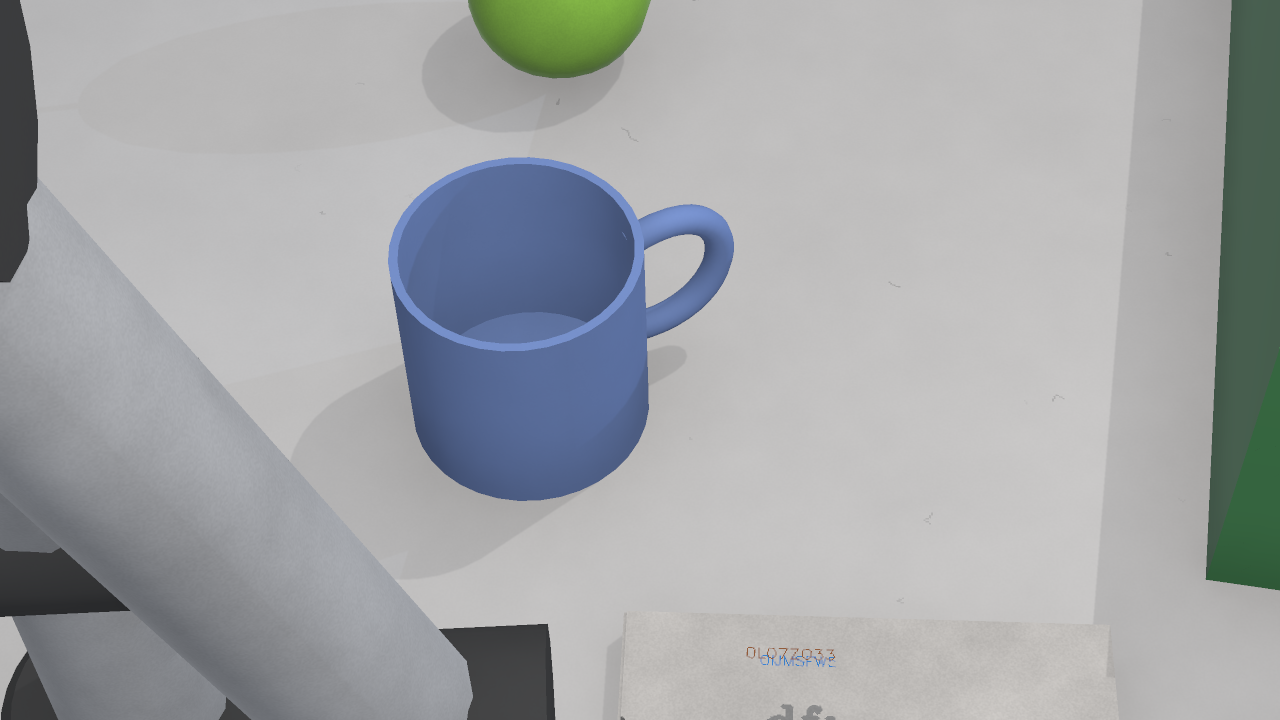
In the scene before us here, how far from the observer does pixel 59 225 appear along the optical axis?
44.3 cm

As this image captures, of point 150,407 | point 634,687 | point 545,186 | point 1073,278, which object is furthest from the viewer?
point 1073,278

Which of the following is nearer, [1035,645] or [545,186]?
[1035,645]

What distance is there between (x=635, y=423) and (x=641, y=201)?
0.367ft

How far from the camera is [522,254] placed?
78.0 cm

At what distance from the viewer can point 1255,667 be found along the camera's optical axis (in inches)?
28.13

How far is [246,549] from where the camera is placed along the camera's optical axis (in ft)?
1.66

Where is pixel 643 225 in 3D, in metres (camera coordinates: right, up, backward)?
(0.001, 0.044, -0.740)

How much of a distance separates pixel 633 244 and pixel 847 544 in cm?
12.1

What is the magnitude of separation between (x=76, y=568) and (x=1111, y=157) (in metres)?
0.44

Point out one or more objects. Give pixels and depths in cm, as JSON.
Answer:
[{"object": "mug", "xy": [533, 285], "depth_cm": 79.3}]

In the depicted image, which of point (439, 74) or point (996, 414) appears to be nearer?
point (996, 414)

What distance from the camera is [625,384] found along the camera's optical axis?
29.08 inches

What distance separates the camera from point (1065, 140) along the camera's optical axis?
85.6cm

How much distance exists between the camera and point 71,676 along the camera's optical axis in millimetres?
620

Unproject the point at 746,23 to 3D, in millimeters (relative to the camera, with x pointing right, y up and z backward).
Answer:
(42, 133, -899)

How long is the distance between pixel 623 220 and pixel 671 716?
16.0 cm

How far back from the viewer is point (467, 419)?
2.395 ft
